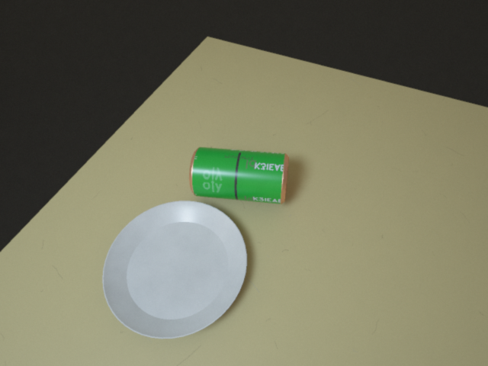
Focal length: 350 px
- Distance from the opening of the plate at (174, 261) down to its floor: 0.015 m
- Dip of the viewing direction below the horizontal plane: 54 deg
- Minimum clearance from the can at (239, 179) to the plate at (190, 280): 0.008 m
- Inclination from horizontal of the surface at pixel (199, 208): 36 deg
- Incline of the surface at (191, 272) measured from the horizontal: 0 deg
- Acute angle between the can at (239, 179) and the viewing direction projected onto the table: 76 deg
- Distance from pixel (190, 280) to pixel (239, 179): 0.133 m
